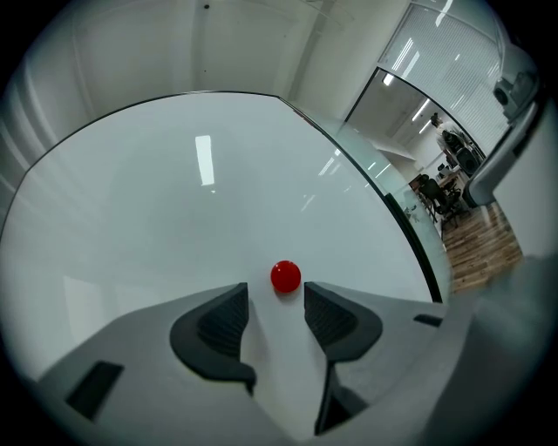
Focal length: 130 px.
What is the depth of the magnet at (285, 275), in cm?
12.2
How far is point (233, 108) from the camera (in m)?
0.278
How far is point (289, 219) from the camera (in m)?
0.157
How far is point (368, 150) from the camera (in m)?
1.069
